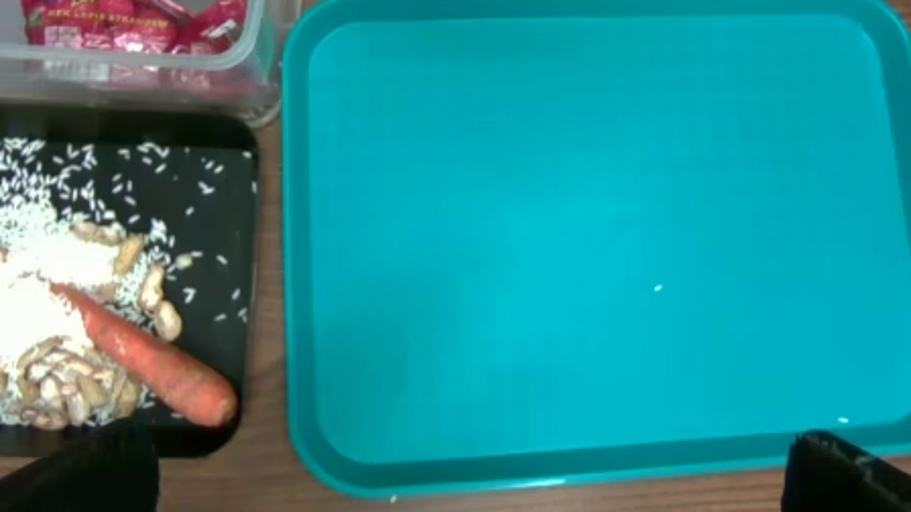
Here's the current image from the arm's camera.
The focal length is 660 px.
Counting only the direction the gripper points, the teal tray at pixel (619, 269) is ahead of the jaw tips by 28.6 centimeters.
Centering the tool tip on the teal tray calls for a sideways translation of 9.0 centimeters right.
